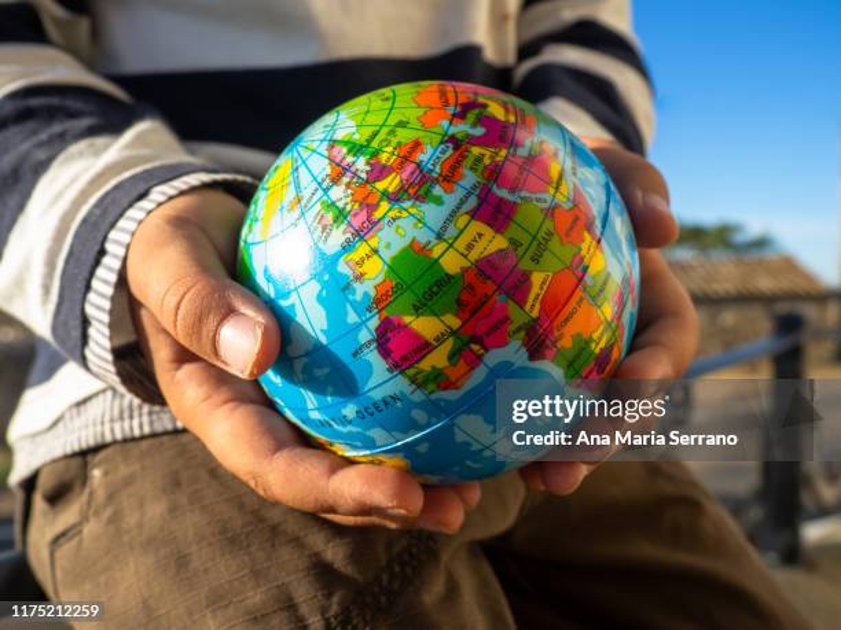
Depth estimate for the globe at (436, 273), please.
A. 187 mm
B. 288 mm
B
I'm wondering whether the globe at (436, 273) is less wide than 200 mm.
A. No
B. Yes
B
